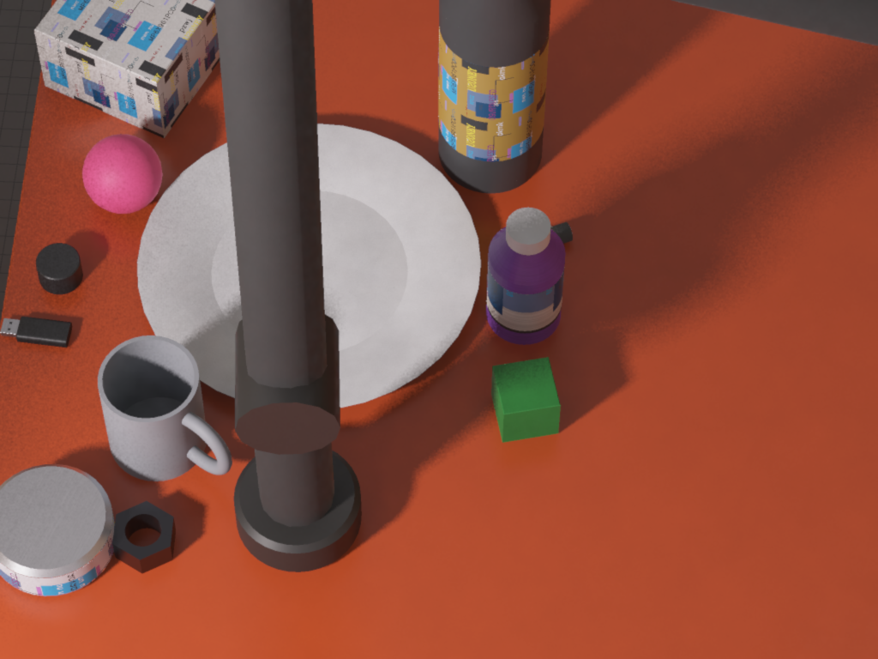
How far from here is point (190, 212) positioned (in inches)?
78.48

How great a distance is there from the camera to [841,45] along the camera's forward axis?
6.854 ft

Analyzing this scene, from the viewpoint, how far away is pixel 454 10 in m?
1.86

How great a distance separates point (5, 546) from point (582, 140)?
527 millimetres

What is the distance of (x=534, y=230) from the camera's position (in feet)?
6.13

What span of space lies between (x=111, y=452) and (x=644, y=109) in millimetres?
475

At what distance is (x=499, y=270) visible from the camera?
1.89 meters

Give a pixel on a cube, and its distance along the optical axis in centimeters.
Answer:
(526, 399), 188.0 centimeters

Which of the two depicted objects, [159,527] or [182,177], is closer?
[159,527]

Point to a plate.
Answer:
(370, 259)

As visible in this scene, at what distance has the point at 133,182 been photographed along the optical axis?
6.447 feet

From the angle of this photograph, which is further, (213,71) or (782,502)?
(213,71)

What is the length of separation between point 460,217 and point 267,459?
0.30 meters

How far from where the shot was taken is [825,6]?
54.92 inches

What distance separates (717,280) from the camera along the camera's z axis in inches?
77.88

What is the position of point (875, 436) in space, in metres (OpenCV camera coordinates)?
(0.300, 0.073, 1.911)

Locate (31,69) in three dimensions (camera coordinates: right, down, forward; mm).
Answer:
(-418, -266, 2852)

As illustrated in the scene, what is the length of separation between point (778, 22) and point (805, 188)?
0.62m

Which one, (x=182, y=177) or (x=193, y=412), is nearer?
(x=193, y=412)
